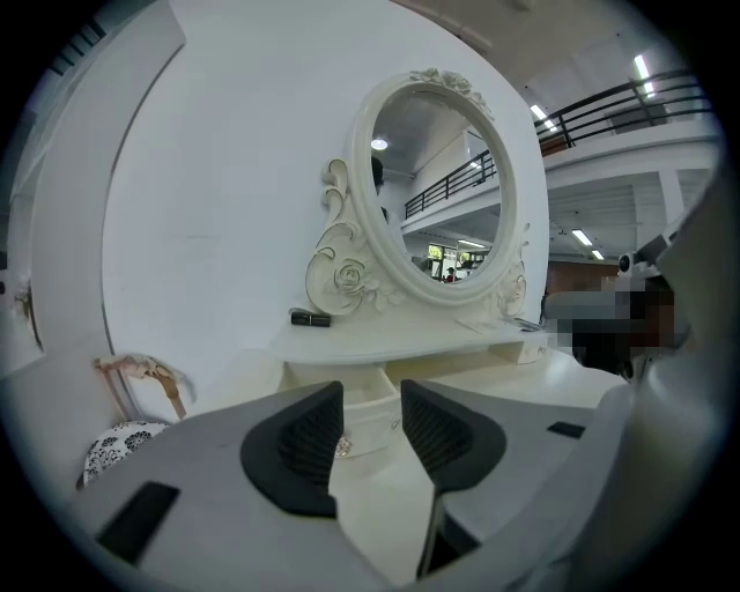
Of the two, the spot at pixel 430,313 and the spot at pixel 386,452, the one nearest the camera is the spot at pixel 386,452.
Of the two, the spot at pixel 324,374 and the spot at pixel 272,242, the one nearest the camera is the spot at pixel 324,374.
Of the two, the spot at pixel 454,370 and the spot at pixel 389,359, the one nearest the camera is the spot at pixel 389,359.
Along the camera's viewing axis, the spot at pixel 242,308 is 31.8 cm out.
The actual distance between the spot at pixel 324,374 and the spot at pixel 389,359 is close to 10.5 cm.
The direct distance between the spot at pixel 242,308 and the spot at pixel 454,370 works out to 48.3 cm.
